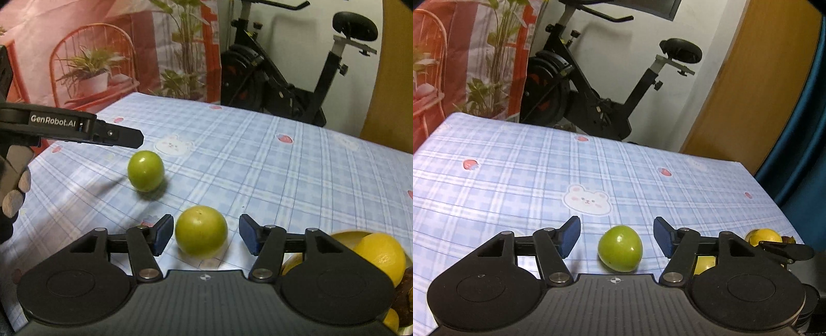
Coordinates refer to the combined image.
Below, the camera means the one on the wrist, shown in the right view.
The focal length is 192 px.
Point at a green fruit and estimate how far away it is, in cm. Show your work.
Location: (620, 249)
Endpoints: (597, 249), (643, 249)
Size in the image = 643 - 597 = 46 px
Physical size ≈ 4.4 cm
Distance = focal length * physical size / size in the image = 192 * 4.4 / 46 = 18.4 cm
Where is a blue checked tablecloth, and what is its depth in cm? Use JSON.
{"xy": [516, 176], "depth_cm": 24.2}
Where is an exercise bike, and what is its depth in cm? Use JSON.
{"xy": [593, 103], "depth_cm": 77.0}
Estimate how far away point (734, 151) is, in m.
0.595
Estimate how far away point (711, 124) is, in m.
0.577
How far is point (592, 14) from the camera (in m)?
0.893
